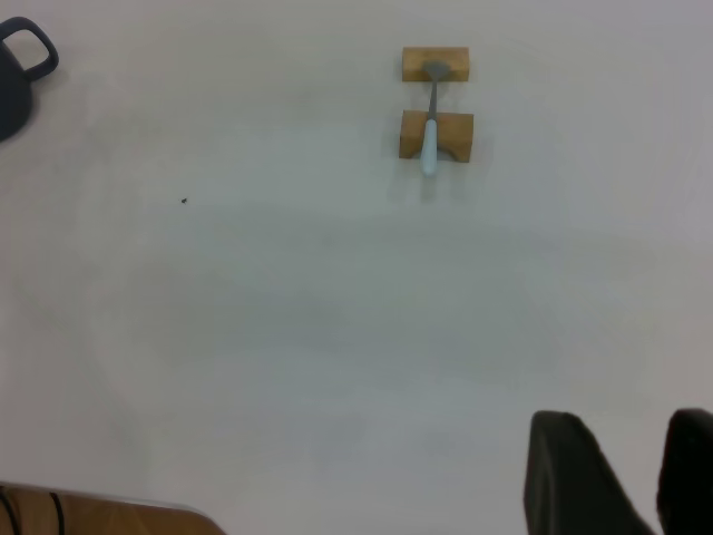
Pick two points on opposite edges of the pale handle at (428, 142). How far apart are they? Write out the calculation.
Real size ≈ 4.8 cm
Opposite edges: (428, 120), (428, 175)
Size in pixels = 175 - 120 = 55 px
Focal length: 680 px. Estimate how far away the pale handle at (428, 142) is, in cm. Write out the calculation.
Distance from the camera = focal length * real size / size in pixels = 680 * 4.8 / 55 = 59.3 cm
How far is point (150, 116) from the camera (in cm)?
62.2
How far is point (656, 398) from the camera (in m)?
0.48
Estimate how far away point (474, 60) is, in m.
0.65
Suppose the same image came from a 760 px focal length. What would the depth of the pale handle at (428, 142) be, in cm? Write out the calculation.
Distance from the camera = focal length * real size / size in pixels = 760 * 4.8 / 55 = 66.3 cm
